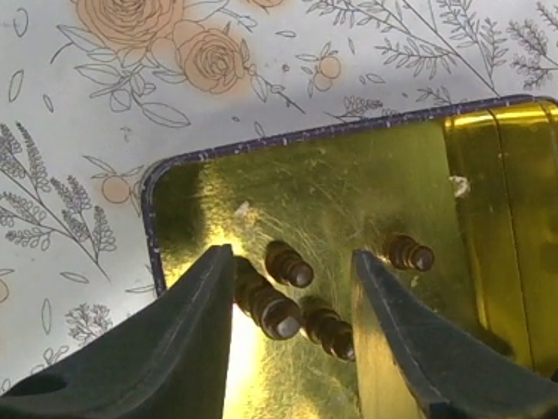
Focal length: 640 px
Which has the larger distance to the camera, the spot at pixel (18, 135) or the spot at pixel (178, 407)? Answer: the spot at pixel (18, 135)
Which is farther away in this picture, the spot at pixel (465, 372) or the spot at pixel (247, 336)? Answer: the spot at pixel (247, 336)
Would the spot at pixel (339, 367) be more than 10 cm from the camera in this shot? Write 1 for yes and 0 for no. Answer: 1
Length of the straight line joining the spot at pixel (18, 135) and the spot at pixel (472, 291)? Answer: 21.1 cm
